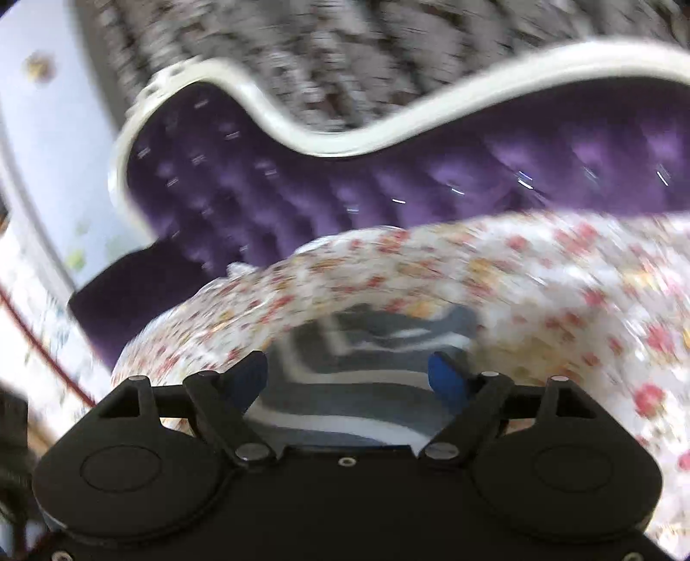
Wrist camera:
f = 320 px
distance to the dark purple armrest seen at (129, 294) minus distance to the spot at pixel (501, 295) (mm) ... 344
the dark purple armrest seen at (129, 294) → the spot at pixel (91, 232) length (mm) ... 293
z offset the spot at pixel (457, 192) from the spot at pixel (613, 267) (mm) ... 172
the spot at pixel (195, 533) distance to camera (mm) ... 35
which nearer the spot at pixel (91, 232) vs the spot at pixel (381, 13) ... spot at pixel (381, 13)
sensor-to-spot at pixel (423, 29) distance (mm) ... 313
